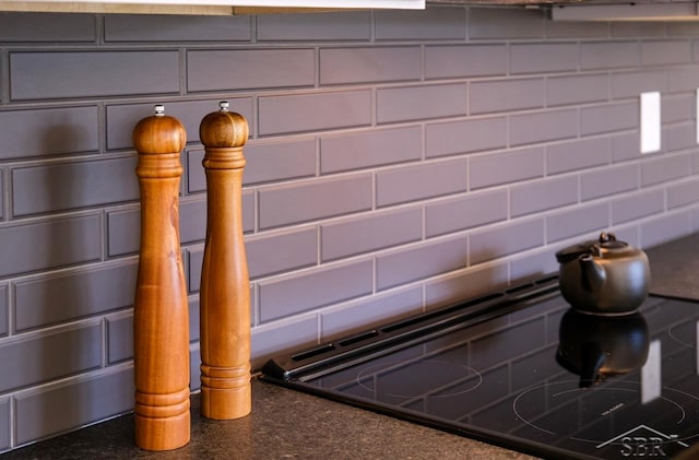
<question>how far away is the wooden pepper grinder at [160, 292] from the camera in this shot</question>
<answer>About 1.78 meters</answer>
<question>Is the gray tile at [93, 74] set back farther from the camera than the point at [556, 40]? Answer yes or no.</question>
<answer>No</answer>
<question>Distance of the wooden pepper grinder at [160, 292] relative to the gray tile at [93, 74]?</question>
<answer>About 0.29 meters</answer>
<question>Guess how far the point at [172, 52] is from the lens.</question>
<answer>About 1.96 meters</answer>
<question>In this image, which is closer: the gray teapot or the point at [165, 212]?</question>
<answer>The point at [165, 212]</answer>
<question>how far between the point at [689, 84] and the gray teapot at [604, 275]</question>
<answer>About 0.89 meters</answer>
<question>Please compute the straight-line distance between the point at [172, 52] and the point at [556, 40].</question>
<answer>About 0.88 meters</answer>
